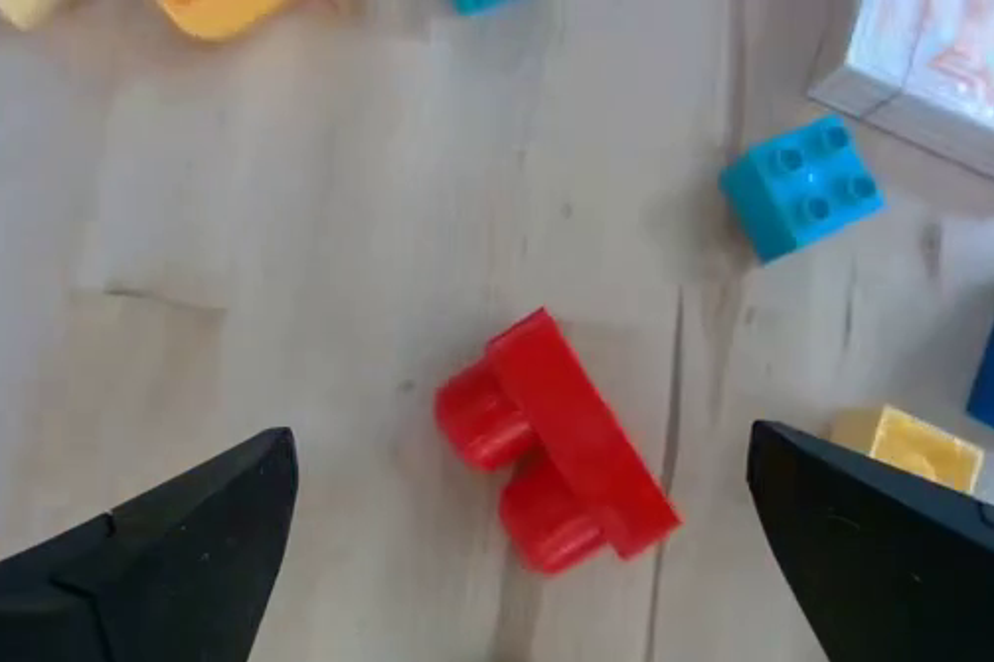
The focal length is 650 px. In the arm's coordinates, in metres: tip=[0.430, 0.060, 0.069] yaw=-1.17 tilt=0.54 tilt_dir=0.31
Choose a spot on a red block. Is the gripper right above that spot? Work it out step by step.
Red block: pixel (522, 408)
Going straight down, the gripper lands at: (506, 462)
Error right in the picture ≈ 0.002 m
Error up in the picture ≈ 0.013 m
Picture right, in the arm's axes = (cos(yaw), sin(yaw)) = (cos(-1.17), sin(-1.17)) = (0.390, -0.921)
Picture up, in the arm's axes = (-sin(yaw), cos(yaw)) = (0.921, 0.390)
Move = error right × picture right + error up × picture up = 0.002 × (0.390, -0.921) + 0.013 × (0.921, 0.390) = (0.013, 0.003) m
New position = tip + move = (0.430, 0.060) + (0.013, 0.003) = (0.443, 0.063) m
Length of the move = √(0.013² + 0.003²) = 0.013 m
Lined up (within 0.02 m)? 0.013 < 0.02, so yes
